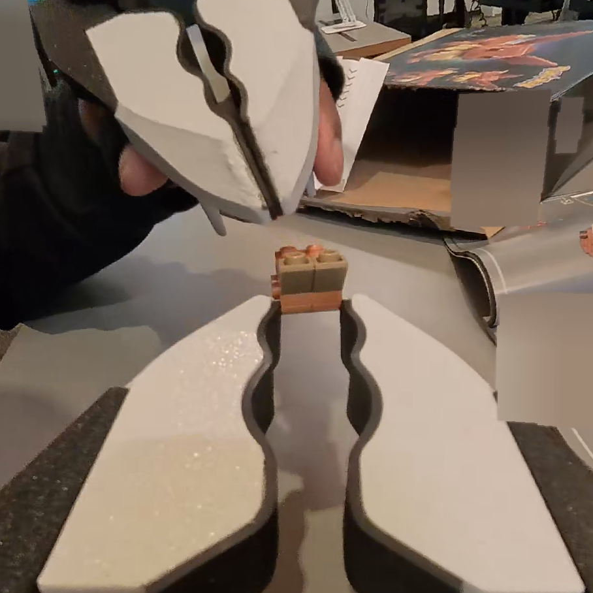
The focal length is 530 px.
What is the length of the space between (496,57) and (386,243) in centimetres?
23.1

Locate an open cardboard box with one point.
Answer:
(533, 93)

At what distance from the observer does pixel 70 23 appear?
17.9 centimetres

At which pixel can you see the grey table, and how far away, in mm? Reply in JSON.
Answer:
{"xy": [106, 364], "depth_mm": 321}

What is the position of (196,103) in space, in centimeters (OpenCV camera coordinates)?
(-2.6, -5.0, 14.6)

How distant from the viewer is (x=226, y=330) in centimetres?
11.1

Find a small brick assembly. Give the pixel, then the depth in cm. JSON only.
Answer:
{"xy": [313, 280], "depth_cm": 12.4}

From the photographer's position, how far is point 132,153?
18.0 centimetres

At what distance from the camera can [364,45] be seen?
186.2 cm

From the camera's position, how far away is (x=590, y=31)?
51.0 centimetres

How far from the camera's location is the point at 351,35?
2.12 m

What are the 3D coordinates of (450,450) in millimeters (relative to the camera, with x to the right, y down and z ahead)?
(24, 25, 80)

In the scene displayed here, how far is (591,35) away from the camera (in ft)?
1.65

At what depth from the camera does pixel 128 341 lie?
339 millimetres

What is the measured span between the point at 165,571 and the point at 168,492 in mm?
13
